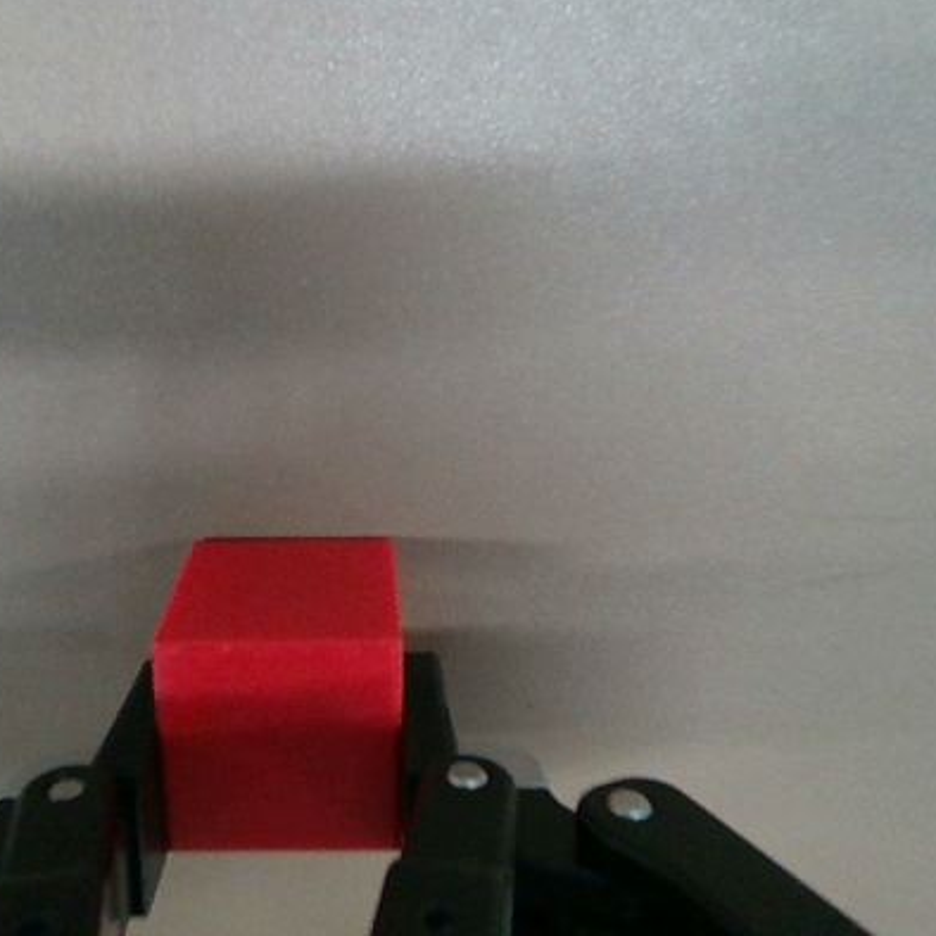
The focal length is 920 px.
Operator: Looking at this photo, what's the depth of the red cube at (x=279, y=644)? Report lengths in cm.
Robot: Seen from the camera, the red cube at (x=279, y=644) lies at a depth of 12 cm.
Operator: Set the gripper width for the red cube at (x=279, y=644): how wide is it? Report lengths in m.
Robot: The red cube at (x=279, y=644) measures 0.03 m across.
